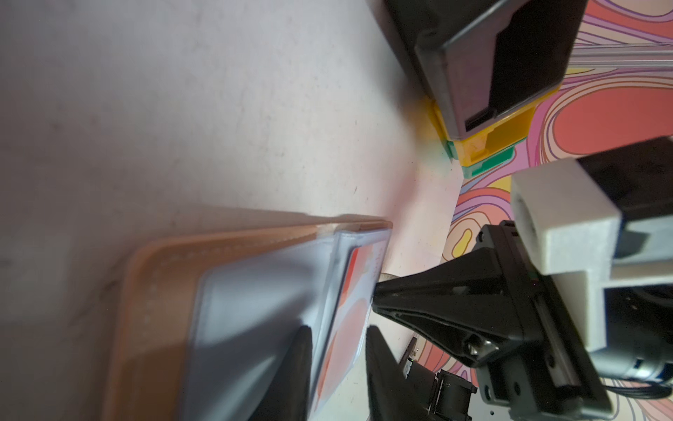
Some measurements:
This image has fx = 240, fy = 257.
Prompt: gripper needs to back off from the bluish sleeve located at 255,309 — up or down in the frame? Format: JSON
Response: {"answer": "down"}

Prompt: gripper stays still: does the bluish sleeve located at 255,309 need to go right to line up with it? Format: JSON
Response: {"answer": true}

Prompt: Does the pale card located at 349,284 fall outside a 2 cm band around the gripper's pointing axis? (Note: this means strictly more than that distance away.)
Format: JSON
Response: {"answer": false}

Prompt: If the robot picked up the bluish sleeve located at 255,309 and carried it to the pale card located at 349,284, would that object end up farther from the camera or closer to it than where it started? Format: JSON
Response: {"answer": "farther"}

